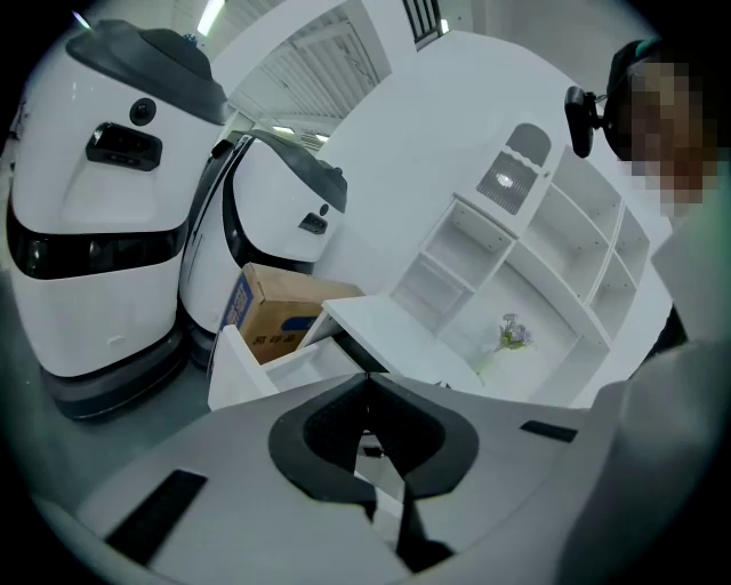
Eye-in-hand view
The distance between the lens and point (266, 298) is 37.8 centimeters.
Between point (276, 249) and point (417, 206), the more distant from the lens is point (417, 206).
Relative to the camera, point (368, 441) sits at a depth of 21.0 centimeters.
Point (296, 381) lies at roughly 37.9 centimeters from the camera.
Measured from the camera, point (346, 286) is 83.5 centimeters away.
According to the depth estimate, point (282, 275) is 50.0 centimeters from the camera.
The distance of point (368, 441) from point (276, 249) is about 65.8 centimeters.
